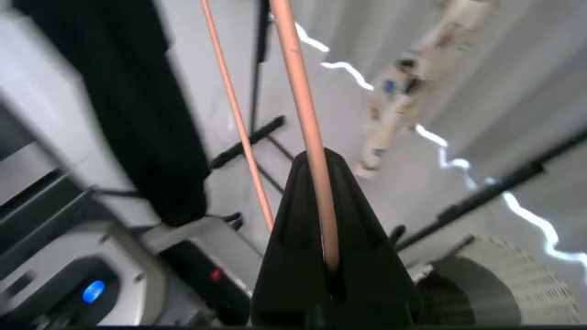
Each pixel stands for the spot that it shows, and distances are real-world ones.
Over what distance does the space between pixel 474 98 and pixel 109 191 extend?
1.53 metres

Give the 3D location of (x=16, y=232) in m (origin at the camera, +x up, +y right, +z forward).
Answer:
(-0.076, -0.302, 0.325)

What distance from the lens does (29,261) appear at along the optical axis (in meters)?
0.31

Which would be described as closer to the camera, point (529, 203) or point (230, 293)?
point (230, 293)

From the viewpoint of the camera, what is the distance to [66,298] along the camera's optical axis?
1.012 ft

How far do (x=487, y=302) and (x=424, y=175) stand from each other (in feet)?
1.95

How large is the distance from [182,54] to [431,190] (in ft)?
4.58

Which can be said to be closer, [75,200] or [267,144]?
[75,200]

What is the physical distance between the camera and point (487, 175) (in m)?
1.40

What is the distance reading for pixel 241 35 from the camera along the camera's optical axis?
165.3 cm

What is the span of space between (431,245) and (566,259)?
638 millimetres

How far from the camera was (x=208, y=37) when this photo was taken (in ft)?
5.25

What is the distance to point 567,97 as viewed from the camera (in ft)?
3.33

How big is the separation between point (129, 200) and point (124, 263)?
88.6 cm

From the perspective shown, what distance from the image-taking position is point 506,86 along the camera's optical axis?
3.752ft

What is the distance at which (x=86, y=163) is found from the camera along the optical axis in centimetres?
114.0

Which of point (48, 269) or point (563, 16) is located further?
point (563, 16)

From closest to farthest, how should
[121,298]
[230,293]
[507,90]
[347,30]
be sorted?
[121,298] → [230,293] → [507,90] → [347,30]

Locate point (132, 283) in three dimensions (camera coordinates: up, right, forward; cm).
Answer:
(-12.6, -16.5, 30.9)

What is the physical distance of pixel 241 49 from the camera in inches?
63.00

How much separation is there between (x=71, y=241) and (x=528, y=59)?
139.1 centimetres

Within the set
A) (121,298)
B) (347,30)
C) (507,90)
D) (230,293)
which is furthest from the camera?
(347,30)

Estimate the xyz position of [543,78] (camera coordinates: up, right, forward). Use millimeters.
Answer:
(307, 908, 1040)
